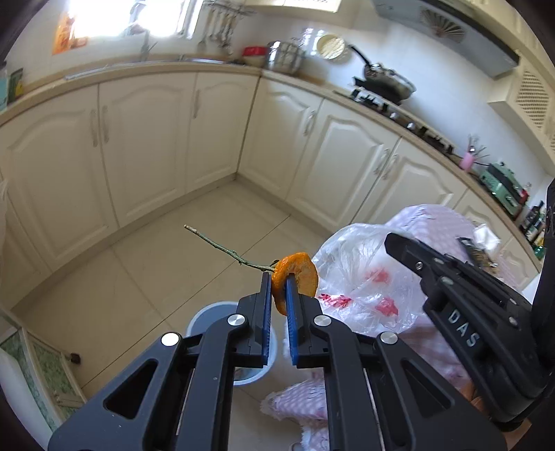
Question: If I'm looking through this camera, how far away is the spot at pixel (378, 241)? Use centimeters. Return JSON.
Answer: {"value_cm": 14.2}

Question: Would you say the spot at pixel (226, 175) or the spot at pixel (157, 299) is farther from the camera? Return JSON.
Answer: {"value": "spot at pixel (226, 175)"}

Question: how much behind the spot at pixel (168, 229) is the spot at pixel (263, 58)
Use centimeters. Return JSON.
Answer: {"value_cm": 21.3}

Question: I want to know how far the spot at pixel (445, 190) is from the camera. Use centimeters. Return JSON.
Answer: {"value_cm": 74.6}

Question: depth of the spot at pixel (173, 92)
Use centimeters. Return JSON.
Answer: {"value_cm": 65.7}

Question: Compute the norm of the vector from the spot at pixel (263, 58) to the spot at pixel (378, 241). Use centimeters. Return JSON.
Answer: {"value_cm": 165.2}

